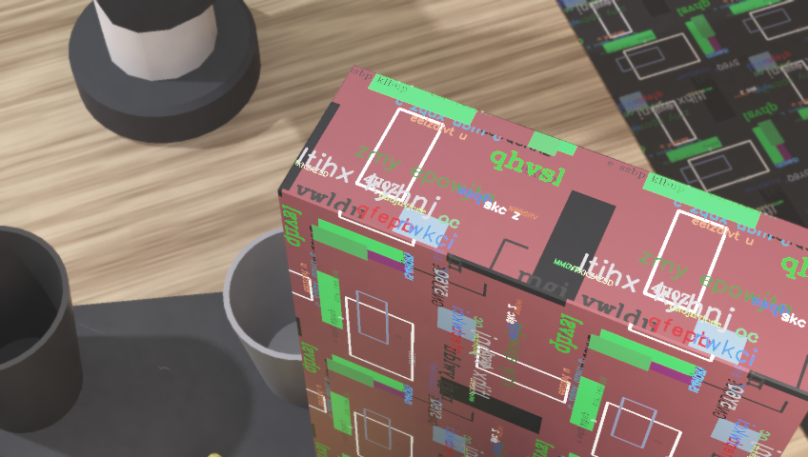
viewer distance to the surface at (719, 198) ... 17.7 in
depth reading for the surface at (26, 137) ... 33.1 in
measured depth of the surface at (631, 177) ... 17.9 in
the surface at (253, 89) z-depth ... 33.5 in
